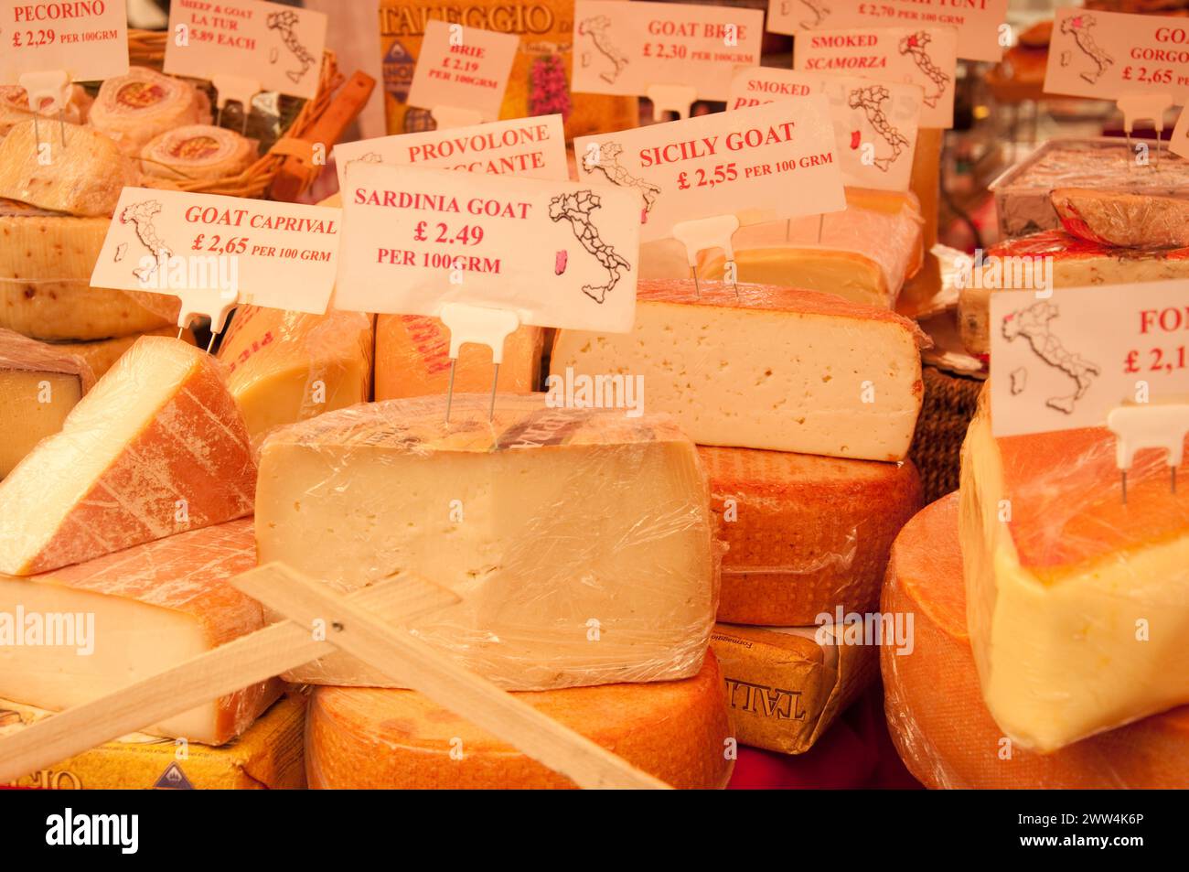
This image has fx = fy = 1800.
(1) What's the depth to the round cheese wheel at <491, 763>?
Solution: Depth: 69.6 cm.
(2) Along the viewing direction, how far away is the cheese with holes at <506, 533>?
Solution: Looks like 72.4 cm.
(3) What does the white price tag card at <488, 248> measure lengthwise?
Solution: 12.2 cm or so.
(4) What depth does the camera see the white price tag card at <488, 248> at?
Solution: 74.7 cm from the camera.
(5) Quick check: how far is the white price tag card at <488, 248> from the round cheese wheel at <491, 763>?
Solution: 21.1 cm
